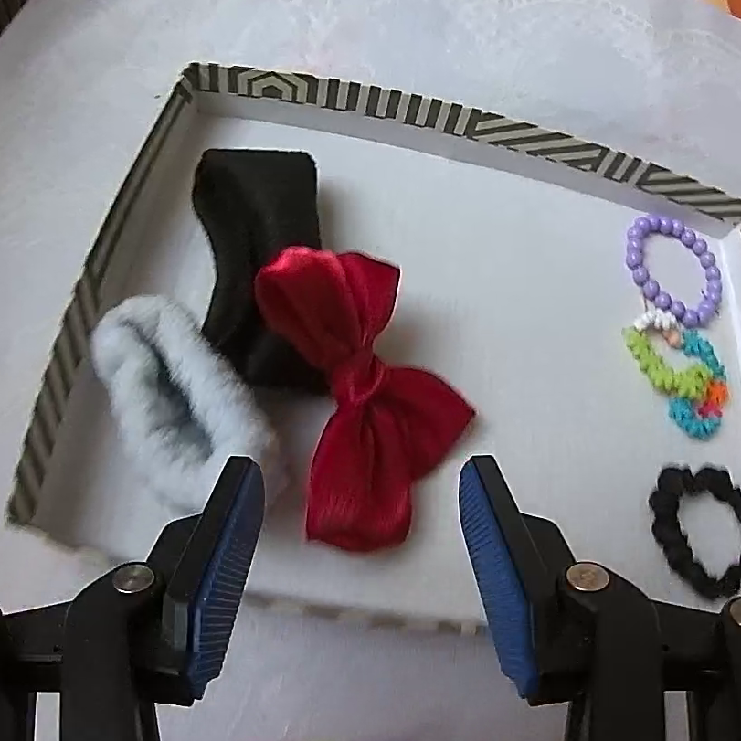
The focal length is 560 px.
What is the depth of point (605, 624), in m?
0.065
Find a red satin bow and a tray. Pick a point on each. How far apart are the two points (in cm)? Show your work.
Red satin bow: pixel (400, 420), depth ≈ 20.3 cm
Tray: pixel (502, 222), depth ≈ 27.4 cm
Difference across the image ≈ 10.3 cm
Depth difference = 27.4 - 20.3 = 7.1 cm
Total distance = √(difference across the image² + depth difference²) = √(10.3² + 7.1²) = 12.5 cm
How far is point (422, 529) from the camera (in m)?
0.205
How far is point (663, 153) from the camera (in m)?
0.302
